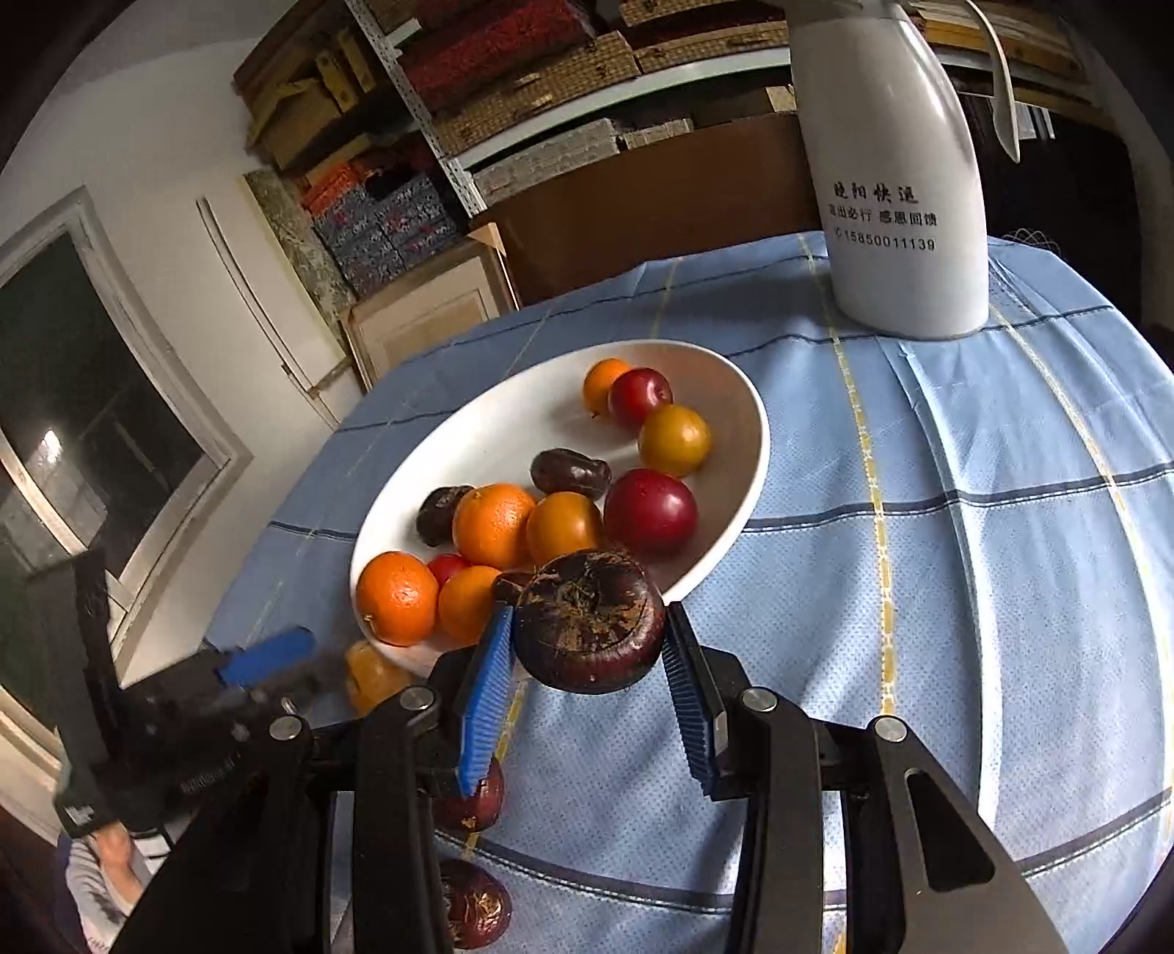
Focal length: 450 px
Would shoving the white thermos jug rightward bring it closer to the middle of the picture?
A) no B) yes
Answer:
A
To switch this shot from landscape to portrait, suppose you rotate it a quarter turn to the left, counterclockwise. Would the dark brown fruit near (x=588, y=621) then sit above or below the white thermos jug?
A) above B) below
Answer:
B
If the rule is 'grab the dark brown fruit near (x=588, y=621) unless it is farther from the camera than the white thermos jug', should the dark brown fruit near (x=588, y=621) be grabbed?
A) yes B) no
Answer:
A
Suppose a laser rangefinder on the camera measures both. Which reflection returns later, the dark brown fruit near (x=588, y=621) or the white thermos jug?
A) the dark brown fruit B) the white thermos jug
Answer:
B
